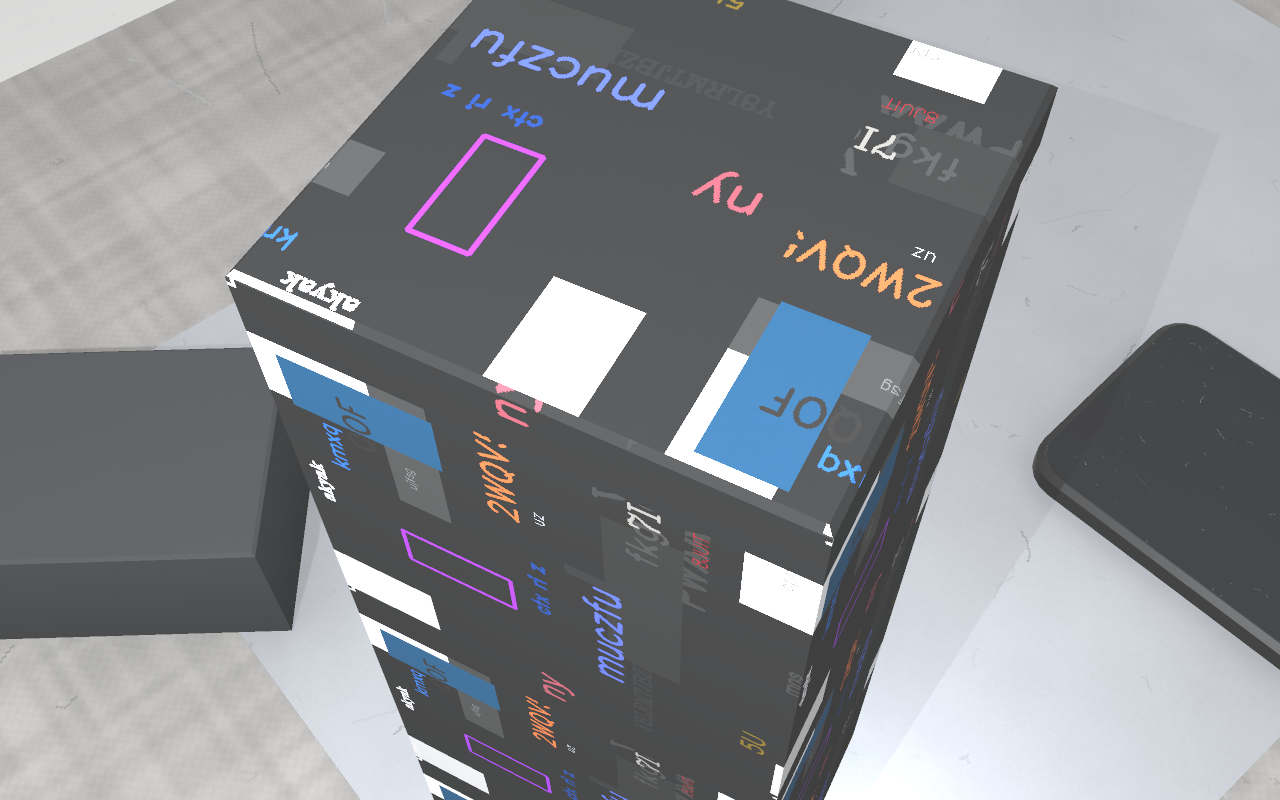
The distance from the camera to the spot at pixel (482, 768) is 23.4 centimeters.
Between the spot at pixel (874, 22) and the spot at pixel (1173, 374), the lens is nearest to the spot at pixel (1173, 374).
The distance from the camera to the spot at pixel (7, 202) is 41.2 centimeters.
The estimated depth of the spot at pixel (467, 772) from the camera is 24.0 centimeters.
